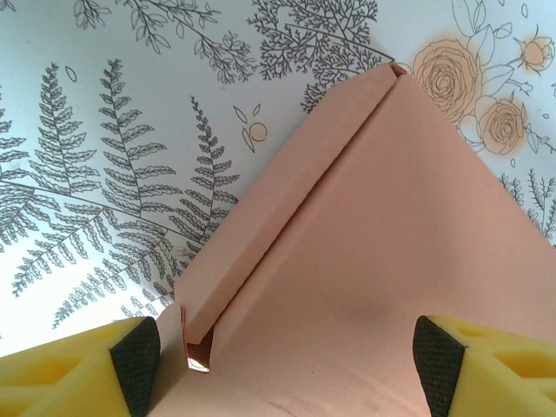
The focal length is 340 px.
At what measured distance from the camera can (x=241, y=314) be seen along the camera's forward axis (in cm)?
8.7

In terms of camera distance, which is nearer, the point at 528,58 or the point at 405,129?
the point at 405,129

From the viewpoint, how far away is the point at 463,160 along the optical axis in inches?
4.35

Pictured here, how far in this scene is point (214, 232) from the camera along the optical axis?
0.450 ft

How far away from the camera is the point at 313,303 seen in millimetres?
94

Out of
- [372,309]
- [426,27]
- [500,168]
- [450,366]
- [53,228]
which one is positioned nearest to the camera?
[450,366]

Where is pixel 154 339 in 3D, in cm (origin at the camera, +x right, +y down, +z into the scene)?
(-3.4, 3.5, 9.1)

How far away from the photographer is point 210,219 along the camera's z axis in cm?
13.8

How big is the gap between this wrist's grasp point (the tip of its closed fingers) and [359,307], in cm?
2.2

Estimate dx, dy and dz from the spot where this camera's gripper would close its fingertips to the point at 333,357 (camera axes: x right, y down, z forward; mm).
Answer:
(13, 8, 3)

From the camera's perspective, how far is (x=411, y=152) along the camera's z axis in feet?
0.34

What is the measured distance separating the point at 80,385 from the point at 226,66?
4.37 inches

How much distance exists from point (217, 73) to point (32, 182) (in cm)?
7.7

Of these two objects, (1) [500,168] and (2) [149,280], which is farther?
(1) [500,168]

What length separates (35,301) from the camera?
125 mm

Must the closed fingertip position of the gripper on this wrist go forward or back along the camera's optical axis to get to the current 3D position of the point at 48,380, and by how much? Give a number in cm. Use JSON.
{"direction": "back", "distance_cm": 2.4}

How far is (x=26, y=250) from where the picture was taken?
0.12m

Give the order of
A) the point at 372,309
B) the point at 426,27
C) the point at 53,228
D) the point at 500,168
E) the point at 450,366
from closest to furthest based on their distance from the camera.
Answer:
the point at 450,366 < the point at 372,309 < the point at 53,228 < the point at 426,27 < the point at 500,168

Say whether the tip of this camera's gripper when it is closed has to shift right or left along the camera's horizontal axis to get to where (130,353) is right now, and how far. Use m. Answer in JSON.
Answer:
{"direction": "left", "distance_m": 0.037}

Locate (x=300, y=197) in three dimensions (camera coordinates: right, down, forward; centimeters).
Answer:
(0.5, -0.3, 9.5)

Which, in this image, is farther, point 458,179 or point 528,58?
point 528,58

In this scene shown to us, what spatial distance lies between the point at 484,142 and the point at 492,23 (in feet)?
0.18

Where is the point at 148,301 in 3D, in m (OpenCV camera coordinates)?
(-0.054, 0.037, 0.137)

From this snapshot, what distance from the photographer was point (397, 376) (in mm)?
108

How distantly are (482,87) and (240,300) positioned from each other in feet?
0.50

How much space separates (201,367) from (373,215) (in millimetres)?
62

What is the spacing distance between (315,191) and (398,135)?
0.03 m
